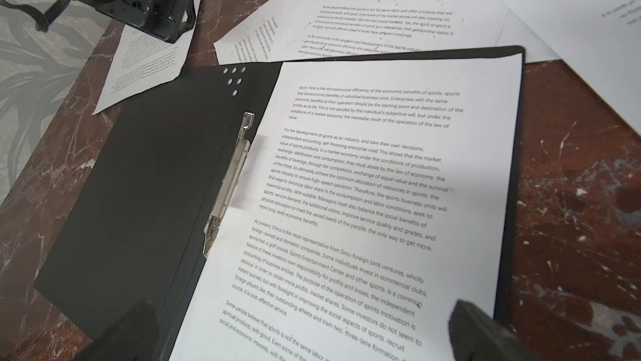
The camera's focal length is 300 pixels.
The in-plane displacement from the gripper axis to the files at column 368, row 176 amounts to 0.055 m right and 0.036 m down.
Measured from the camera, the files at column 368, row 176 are 0.230 m away.
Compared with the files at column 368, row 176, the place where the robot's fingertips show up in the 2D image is lower.
